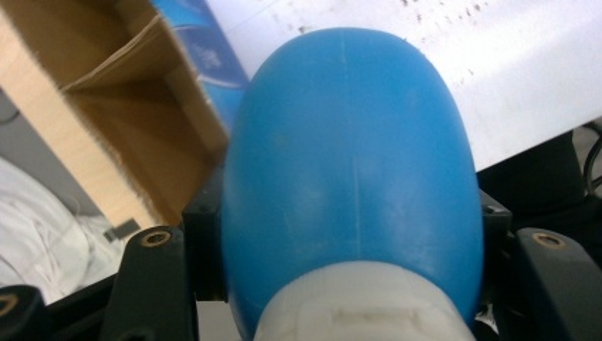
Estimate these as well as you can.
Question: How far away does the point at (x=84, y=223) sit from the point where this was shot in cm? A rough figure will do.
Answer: 119 centimeters

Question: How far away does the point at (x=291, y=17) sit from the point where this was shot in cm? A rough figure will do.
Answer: 35 centimeters

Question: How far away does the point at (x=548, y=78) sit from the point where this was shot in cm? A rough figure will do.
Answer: 36 centimeters

